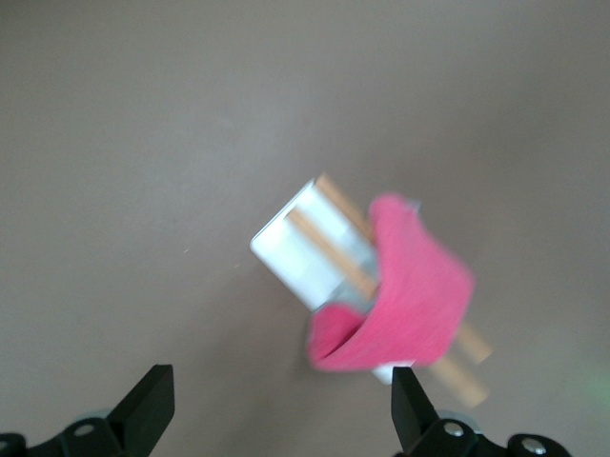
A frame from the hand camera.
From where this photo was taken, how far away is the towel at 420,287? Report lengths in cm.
31.6 cm
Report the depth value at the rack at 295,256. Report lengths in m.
0.416 m
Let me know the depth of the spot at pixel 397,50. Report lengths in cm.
45.6 cm
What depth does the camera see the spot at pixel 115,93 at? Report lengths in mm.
382 mm
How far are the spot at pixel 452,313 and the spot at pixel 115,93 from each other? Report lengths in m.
0.398 m
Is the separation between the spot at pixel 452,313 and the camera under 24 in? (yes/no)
yes
